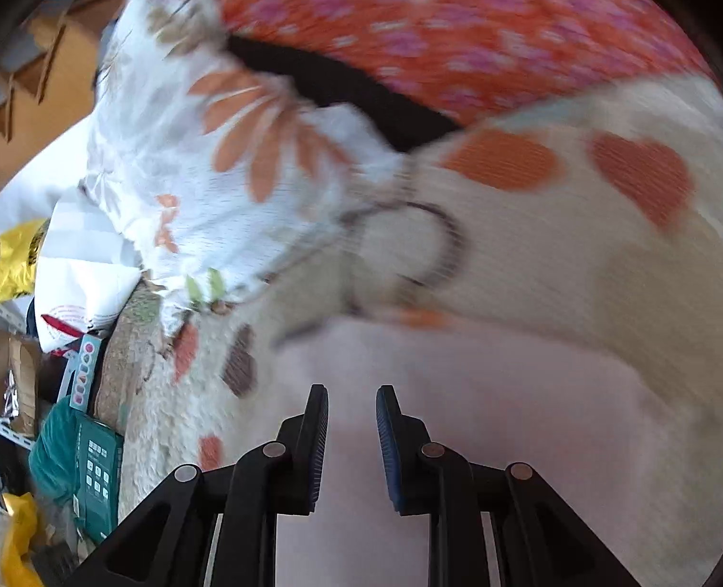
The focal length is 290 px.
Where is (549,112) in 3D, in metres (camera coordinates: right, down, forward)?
(0.172, -0.169, 0.190)

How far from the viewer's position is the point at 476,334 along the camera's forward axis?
5.73 inches

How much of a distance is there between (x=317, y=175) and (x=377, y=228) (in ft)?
0.246

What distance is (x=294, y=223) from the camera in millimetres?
274

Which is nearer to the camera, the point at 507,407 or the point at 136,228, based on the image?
the point at 507,407

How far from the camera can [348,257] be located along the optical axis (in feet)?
0.811

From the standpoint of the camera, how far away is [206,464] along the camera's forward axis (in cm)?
25.5

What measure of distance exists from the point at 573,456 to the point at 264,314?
0.283 metres

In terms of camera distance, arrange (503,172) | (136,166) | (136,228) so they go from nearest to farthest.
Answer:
(503,172) → (136,166) → (136,228)

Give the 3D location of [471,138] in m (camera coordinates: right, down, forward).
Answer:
(0.102, -0.145, 0.232)

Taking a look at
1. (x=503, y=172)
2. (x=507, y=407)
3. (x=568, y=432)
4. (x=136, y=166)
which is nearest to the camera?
(x=568, y=432)

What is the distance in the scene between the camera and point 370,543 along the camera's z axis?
0.110 m

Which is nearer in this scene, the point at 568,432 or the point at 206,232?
the point at 568,432

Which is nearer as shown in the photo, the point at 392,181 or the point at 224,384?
the point at 392,181

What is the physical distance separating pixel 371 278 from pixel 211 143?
188 millimetres

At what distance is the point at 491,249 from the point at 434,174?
0.316ft

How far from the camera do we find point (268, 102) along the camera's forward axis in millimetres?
206

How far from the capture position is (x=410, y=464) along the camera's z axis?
0.068 m

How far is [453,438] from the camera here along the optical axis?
126 mm

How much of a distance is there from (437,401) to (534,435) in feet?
0.179

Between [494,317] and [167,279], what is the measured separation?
0.416 meters

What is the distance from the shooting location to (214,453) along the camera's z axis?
0.254 metres

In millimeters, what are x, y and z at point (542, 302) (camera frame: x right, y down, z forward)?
(97, 3, 137)
